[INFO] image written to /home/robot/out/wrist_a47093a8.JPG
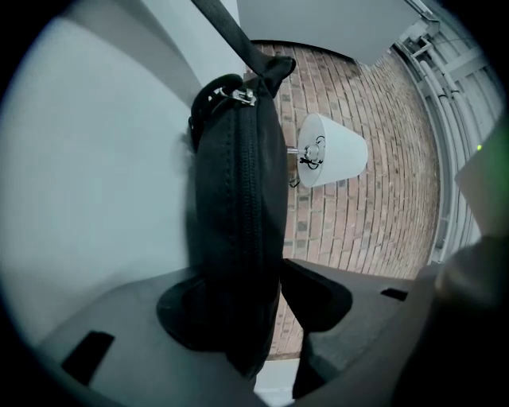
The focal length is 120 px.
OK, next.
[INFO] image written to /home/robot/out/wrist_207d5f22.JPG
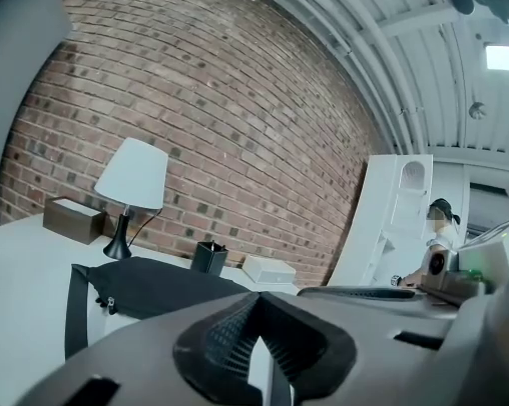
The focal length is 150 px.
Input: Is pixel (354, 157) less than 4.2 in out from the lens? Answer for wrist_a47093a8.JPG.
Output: no
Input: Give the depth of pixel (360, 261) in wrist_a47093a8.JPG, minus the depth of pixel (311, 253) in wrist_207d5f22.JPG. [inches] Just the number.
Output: -22
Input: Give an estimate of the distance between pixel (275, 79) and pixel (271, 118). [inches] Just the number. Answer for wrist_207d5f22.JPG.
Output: 10
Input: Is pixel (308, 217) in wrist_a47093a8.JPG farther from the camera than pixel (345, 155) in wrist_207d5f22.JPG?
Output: no
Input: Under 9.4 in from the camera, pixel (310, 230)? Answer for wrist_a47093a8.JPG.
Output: no
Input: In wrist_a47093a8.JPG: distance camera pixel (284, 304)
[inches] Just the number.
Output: 20
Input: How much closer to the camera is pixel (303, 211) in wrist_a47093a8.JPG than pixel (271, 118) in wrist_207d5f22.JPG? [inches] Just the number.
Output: 11
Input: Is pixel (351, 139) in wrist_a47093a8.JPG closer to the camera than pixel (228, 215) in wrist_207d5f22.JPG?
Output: yes
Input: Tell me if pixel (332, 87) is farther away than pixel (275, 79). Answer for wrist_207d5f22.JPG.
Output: yes
